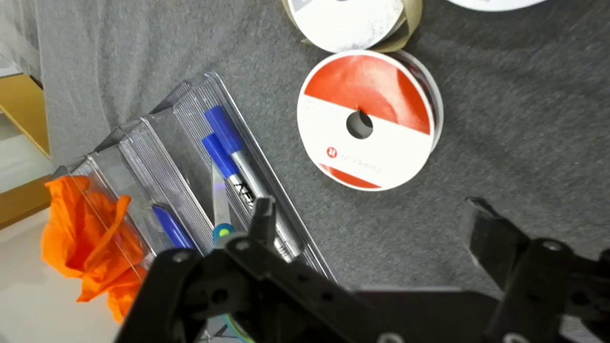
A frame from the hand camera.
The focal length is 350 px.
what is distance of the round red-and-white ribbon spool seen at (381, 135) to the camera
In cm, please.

23.5

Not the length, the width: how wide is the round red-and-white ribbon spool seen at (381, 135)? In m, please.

0.104

